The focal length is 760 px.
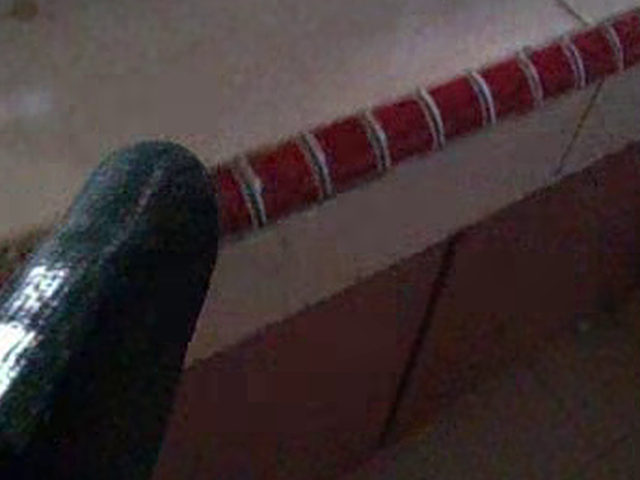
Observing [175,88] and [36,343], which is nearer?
[36,343]

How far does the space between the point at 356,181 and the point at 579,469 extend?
0.75 m

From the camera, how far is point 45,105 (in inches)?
7.79

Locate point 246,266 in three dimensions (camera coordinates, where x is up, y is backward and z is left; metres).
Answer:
(-0.007, -0.223, 0.021)

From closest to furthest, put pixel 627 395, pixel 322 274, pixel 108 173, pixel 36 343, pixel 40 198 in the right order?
pixel 36 343 < pixel 108 173 < pixel 40 198 < pixel 322 274 < pixel 627 395

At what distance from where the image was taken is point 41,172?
186mm

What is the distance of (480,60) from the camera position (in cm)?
22.6

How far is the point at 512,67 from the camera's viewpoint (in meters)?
0.23

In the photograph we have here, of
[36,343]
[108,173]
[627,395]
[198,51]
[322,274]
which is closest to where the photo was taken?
[36,343]

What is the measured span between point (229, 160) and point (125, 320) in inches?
4.90

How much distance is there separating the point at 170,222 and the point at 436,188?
16.7 centimetres

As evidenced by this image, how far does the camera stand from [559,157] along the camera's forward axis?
0.28 meters

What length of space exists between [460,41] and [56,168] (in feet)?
0.40

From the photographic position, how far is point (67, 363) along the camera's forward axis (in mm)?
66

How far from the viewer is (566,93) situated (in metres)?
0.24

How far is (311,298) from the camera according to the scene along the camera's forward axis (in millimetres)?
262

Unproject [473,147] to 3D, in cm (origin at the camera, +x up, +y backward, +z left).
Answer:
(2.9, -23.5, -4.9)

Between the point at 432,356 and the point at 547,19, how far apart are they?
40.6 centimetres

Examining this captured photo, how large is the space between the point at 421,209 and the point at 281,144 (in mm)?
70

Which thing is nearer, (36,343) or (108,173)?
(36,343)

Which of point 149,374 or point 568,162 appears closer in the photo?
point 149,374

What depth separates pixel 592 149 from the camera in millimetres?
294

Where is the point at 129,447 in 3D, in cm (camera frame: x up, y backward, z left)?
(-2.0, -7.8, 1.8)
